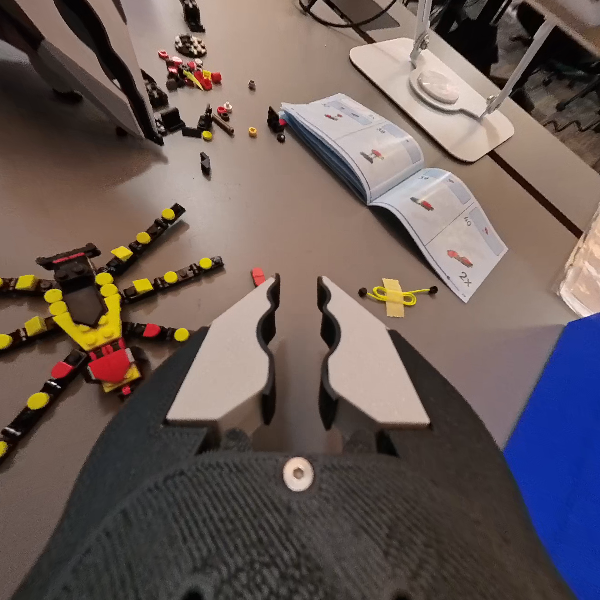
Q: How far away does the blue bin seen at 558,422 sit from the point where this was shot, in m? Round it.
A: Approximately 0.17 m.
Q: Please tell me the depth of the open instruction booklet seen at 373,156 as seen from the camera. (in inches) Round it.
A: Roughly 10 in.
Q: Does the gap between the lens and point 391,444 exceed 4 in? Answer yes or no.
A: No
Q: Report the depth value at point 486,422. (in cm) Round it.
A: Looks like 19 cm.
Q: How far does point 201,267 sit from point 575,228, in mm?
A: Looks like 440 mm.
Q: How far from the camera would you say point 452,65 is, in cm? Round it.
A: 40 cm.
